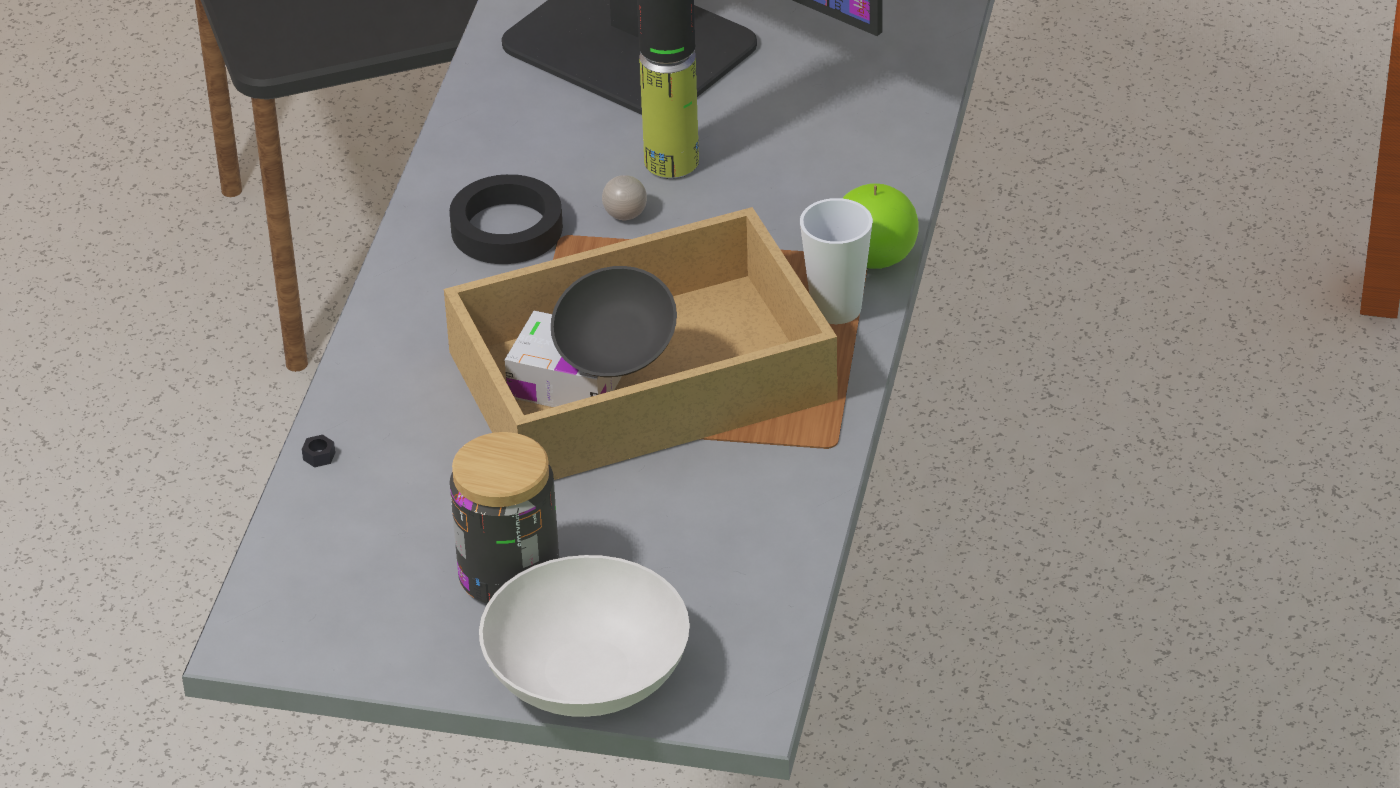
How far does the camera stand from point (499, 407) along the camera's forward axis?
3.30m

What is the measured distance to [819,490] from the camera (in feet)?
10.79

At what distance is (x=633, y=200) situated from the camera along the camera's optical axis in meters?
3.55

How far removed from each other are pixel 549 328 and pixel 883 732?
3.510ft

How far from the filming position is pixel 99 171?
5.12 m

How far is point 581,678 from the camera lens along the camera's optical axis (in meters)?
3.12

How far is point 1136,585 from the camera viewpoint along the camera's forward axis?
4.46 m

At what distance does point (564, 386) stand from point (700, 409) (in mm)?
127

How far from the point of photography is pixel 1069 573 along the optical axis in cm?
448.0

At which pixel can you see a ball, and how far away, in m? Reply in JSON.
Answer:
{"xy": [624, 197], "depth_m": 3.549}

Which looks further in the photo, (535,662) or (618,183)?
(618,183)

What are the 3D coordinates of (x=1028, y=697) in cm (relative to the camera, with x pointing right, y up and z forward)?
(37.8, -34.9, 432.8)

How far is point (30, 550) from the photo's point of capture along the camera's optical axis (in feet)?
14.95

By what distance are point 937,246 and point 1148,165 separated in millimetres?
334

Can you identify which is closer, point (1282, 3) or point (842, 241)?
point (842, 241)

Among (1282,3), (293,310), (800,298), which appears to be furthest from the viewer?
(1282,3)

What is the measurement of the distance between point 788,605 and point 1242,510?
1.49 m

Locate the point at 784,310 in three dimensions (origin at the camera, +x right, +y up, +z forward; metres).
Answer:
(0.077, 0.076, 3.421)

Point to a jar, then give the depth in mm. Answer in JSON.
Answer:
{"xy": [501, 511], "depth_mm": 3113}
